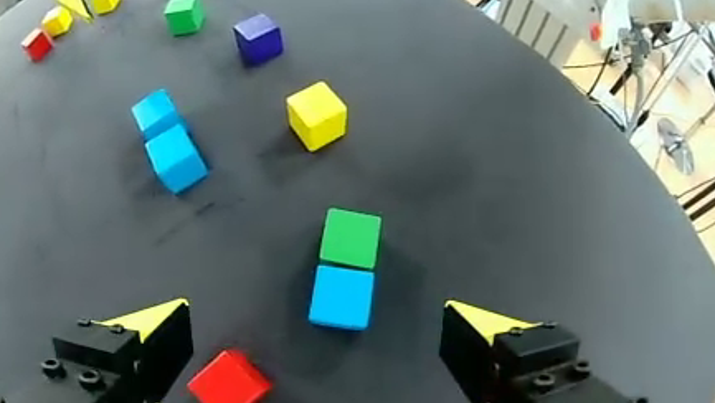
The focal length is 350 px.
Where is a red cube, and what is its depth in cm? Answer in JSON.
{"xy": [230, 385], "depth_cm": 15.1}
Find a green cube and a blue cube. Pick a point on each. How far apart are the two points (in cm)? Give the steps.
Green cube: pixel (349, 238), depth ≈ 18.7 cm
Blue cube: pixel (340, 304), depth ≈ 17.1 cm
Gap in the image plane ≈ 3.3 cm
Depth gap = 18.7 - 17.1 = 1.6 cm
Straight-line distance = √(gap in the image plane² + depth gap²) = √(3.3² + 1.6²) = 3.7 cm
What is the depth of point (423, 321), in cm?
19.1
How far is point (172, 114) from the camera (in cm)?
23.6
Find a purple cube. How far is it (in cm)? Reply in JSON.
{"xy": [260, 40], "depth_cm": 27.2}
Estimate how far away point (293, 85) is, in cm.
27.9
